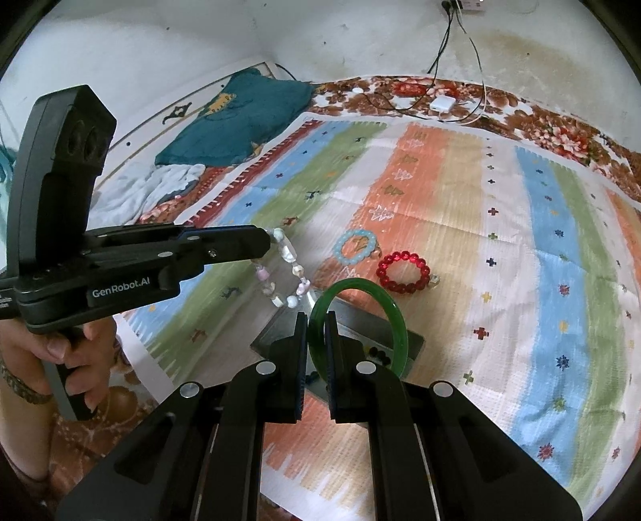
From the lens, the point at column 321, row 155 is about 22.8 in away.
From the lens, the point at column 411, row 353 is about 7.8 in away.
From the lens, the point at column 329, row 108 is about 31.3 in away.
From the lens, the point at column 189, row 213 is about 21.0 in away.
From the lens, the point at column 224, row 270 is about 15.2 in away.
From the lens, the point at column 192, row 135 is about 27.3 in away.
The 3D distance between the point at column 224, row 270 and the point at column 369, row 67 comes to 41.1 in.
